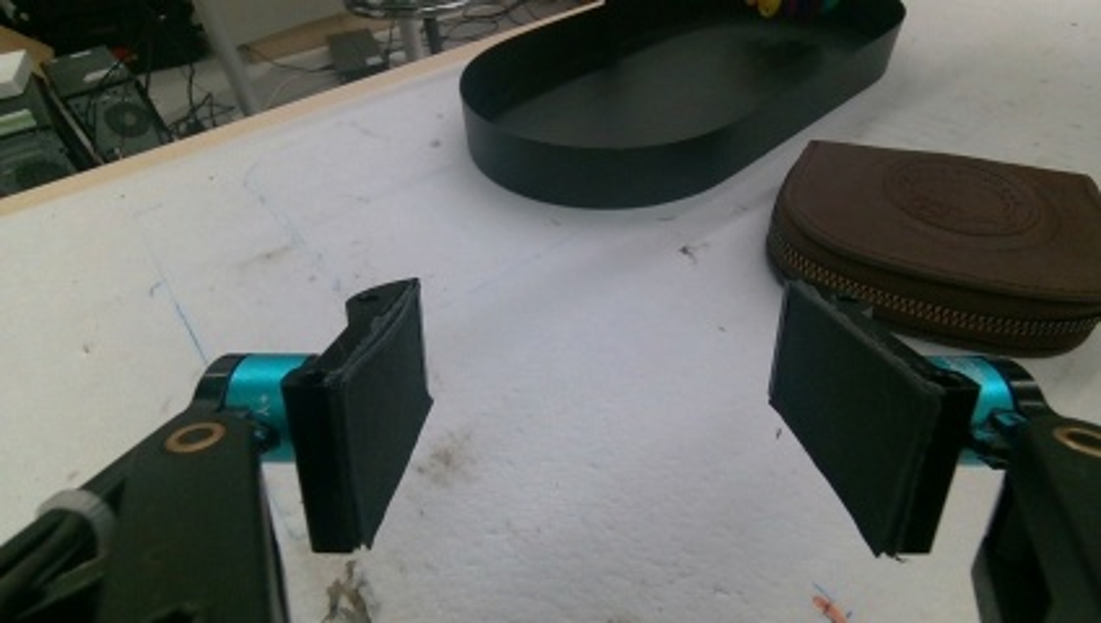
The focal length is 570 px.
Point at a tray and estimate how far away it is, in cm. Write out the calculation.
Position in the image: (640, 97)
Opposite edges: (463, 103), (837, 103)
Size in the image = 837 - 463 = 374 px
True size ≈ 20.0 cm
Distance from the camera = focal length · true size / size in the image = 570 · 20.0 / 374 = 30.5 cm
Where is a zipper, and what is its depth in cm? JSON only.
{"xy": [928, 312], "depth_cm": 17.7}
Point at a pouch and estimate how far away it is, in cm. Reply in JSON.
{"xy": [946, 237], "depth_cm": 18.2}
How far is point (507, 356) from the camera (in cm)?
19.5
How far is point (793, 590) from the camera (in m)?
0.136
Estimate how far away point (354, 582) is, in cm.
14.3
